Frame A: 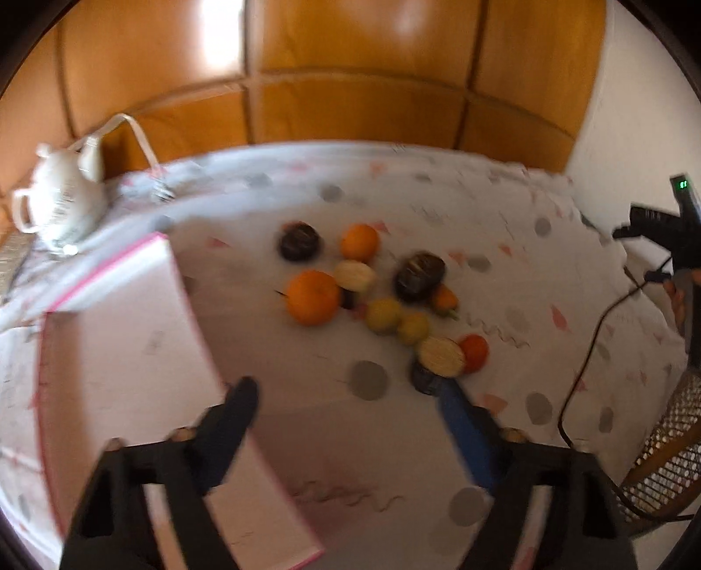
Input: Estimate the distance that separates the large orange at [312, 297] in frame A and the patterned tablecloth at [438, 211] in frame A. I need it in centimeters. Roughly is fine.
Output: 24 cm
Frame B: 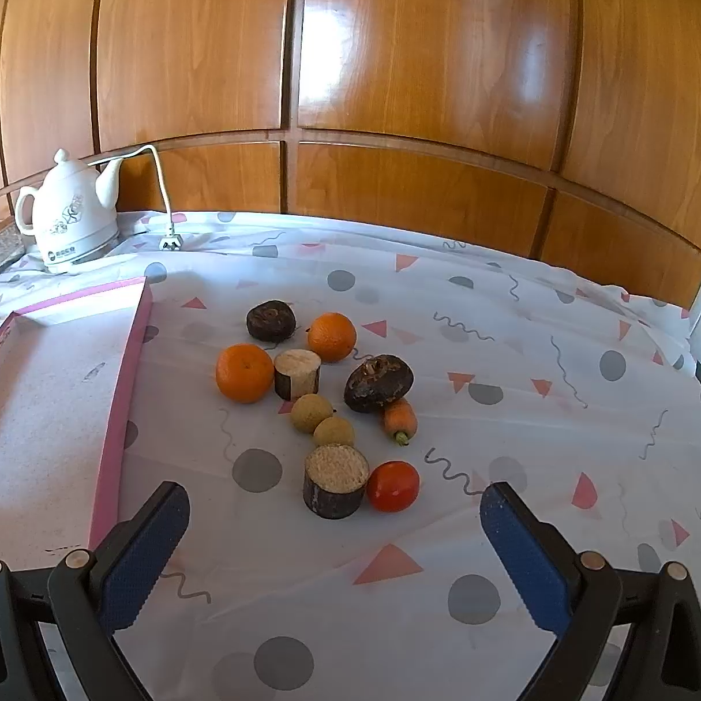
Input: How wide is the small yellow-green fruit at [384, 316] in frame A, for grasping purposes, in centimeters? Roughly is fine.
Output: 3 cm
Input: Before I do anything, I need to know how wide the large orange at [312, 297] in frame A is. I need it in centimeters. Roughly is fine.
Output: 4 cm
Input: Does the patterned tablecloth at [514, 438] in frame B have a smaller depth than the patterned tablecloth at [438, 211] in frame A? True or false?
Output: true
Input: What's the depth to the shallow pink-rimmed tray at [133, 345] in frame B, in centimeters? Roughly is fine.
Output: 25 cm
